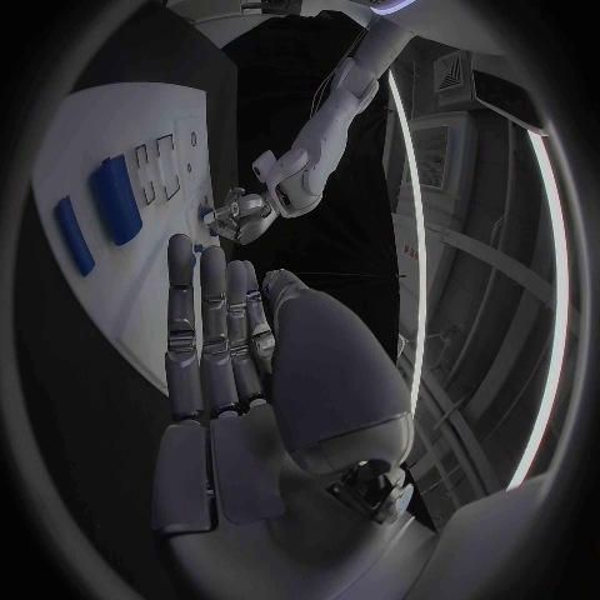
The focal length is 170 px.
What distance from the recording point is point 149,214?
0.127 metres

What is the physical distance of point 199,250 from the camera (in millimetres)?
252

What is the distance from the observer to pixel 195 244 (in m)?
0.253
